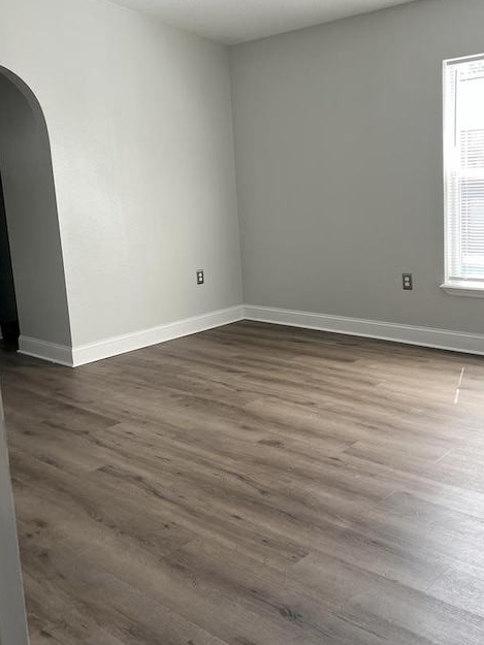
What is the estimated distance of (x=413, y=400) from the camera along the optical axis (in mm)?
3386

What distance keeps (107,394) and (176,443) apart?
3.11ft

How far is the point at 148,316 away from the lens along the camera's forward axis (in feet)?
16.1

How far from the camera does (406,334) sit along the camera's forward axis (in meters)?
4.62

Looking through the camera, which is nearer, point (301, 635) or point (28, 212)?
point (301, 635)

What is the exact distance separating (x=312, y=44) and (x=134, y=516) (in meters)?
3.92

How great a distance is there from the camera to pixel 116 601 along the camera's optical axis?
6.21 ft

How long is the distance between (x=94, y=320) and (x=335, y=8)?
2.96 m

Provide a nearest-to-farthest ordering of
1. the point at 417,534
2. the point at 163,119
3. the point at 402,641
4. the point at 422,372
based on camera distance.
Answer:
the point at 402,641, the point at 417,534, the point at 422,372, the point at 163,119

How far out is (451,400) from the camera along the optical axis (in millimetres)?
3366

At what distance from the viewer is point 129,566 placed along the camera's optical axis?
2062 millimetres

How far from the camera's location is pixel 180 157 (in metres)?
4.98

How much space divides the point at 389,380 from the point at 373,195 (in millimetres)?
1600

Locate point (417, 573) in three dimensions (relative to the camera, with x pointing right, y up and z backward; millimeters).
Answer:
(562, -797, -1929)

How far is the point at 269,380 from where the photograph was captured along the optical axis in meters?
3.90

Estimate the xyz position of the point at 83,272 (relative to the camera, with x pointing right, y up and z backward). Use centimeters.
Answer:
(-116, 37, -439)

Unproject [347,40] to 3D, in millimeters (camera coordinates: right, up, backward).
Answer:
(825, 2212, -4460)

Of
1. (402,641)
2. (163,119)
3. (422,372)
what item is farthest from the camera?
(163,119)

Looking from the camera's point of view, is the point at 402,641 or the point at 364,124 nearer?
the point at 402,641

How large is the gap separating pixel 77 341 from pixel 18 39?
2.08m

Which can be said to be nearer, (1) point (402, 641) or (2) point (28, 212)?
(1) point (402, 641)

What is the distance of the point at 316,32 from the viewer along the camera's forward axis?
462 cm

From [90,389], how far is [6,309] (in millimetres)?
2026
